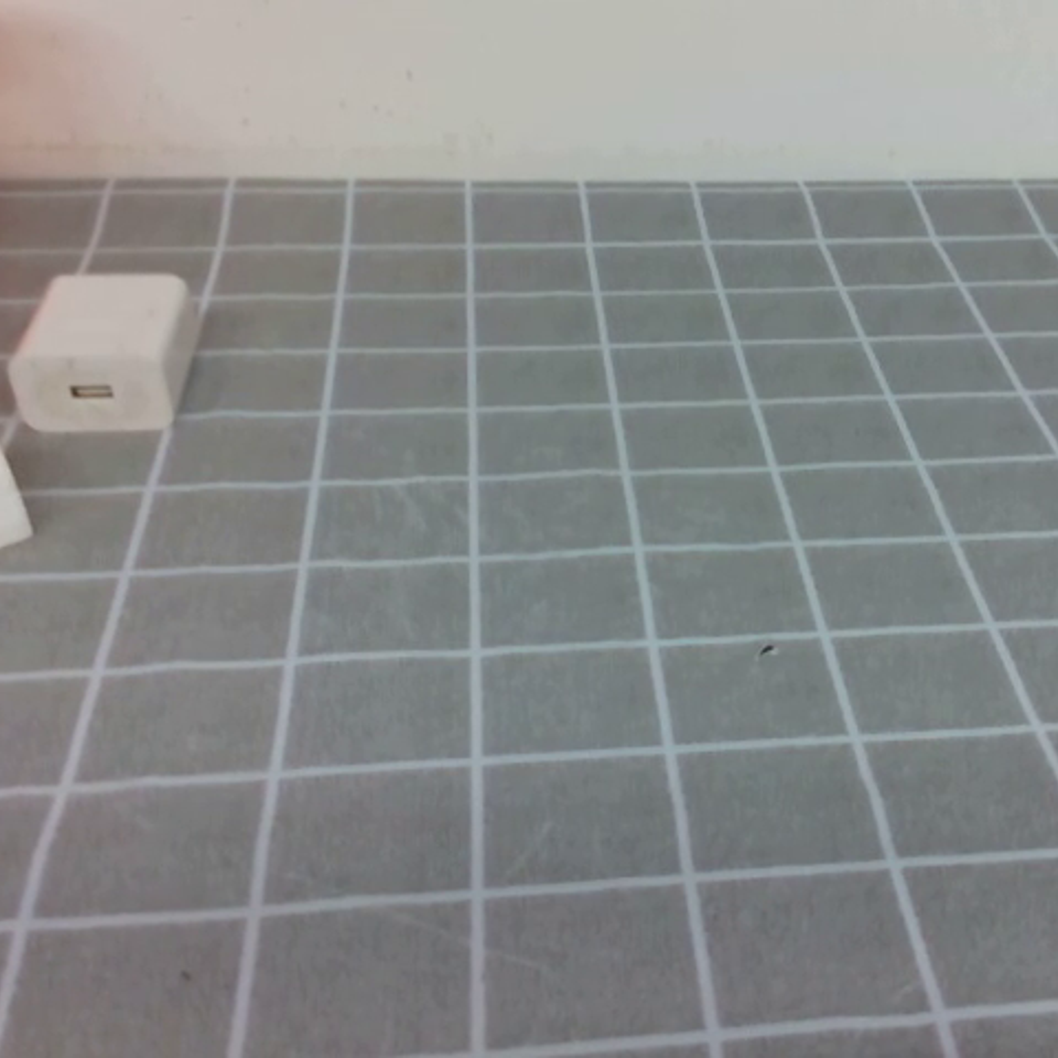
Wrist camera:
Input: After a vertical flip (top swapped with bottom), which half of the image would the white charger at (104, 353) be in, right or left?
Output: Left
Input: Taking min over x of the image's centre point and the white charger, which would be picked, the object or the centre?
Output: The object
